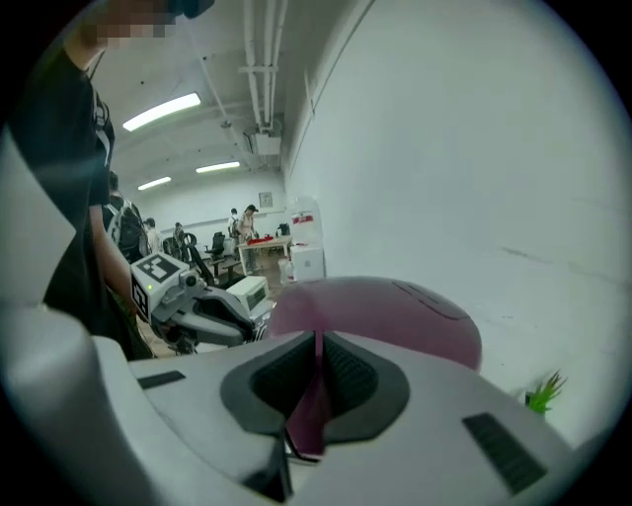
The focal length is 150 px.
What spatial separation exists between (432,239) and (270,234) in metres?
5.469

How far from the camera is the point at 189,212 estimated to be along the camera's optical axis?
4314 millimetres

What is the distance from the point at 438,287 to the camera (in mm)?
348

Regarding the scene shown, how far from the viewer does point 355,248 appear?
0.809 m

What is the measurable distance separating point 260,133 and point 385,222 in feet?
10.088

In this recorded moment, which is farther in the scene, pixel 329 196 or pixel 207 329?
pixel 329 196

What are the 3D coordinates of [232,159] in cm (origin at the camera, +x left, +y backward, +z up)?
(264.6, -373.5, 295.5)

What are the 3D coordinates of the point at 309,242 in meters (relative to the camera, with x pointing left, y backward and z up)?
(0.087, -1.412, 0.125)

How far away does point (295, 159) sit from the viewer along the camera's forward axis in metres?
2.211

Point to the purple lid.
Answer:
(395, 317)

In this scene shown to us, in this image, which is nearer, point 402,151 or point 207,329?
point 207,329

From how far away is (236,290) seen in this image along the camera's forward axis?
1.338 metres

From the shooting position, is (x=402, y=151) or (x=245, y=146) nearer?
(x=402, y=151)

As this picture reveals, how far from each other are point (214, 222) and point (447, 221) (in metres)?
6.150

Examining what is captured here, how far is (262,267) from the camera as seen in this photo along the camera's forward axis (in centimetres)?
378.8

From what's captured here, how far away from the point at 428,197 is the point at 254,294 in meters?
1.522

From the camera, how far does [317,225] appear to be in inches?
54.64

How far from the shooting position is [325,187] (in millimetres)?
1122
